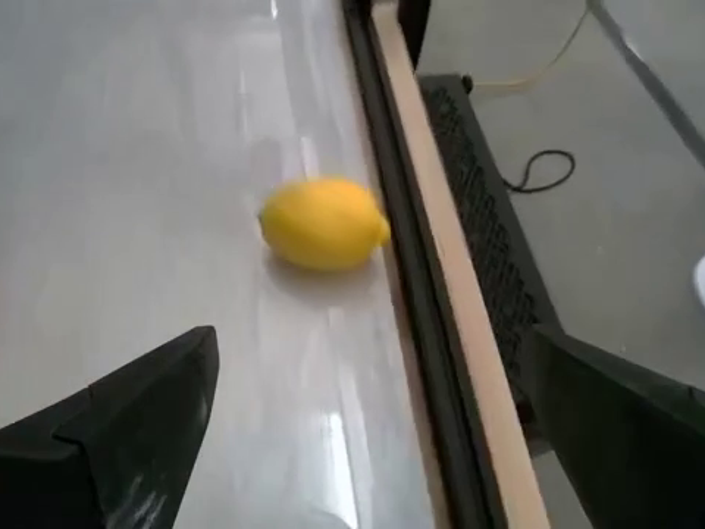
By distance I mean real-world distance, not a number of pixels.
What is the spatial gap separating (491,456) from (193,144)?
0.268 meters

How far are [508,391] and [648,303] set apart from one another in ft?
4.095

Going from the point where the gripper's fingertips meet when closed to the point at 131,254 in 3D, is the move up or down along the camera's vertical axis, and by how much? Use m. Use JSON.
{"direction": "up", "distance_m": 0.025}

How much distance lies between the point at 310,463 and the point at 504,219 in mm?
517

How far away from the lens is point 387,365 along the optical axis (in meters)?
0.256

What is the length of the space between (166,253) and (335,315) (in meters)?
0.109

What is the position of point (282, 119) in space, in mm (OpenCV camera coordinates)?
(-51, -106, 348)

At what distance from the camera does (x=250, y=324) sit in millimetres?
263

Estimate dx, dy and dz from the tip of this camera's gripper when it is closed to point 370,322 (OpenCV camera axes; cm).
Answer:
(0.5, 1.3, 15.9)

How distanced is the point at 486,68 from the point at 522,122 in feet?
0.951

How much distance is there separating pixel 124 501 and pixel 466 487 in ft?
0.604

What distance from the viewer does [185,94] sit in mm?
354

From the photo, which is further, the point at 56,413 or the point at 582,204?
the point at 582,204

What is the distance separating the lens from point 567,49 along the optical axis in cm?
185.9

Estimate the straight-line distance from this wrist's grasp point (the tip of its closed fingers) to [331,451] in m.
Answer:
0.142

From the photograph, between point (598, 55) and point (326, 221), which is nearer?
point (326, 221)

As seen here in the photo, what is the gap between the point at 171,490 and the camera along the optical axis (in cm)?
8.1

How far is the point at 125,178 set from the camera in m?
0.309

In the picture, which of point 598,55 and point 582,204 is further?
point 598,55

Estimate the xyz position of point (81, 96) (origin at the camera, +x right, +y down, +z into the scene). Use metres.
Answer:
(-0.203, -0.126, 0.345)

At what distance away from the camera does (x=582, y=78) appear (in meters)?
1.768

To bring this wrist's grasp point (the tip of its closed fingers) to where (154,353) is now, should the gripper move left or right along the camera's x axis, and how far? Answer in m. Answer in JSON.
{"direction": "left", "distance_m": 0.041}

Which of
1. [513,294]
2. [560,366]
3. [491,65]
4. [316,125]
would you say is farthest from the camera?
[491,65]

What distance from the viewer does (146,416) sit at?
7.1 cm

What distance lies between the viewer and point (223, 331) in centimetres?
25.9

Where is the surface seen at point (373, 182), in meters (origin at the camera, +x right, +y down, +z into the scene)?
(0.014, -0.054, 0.322)

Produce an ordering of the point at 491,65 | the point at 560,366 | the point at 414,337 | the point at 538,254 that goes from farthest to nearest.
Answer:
the point at 491,65, the point at 538,254, the point at 414,337, the point at 560,366
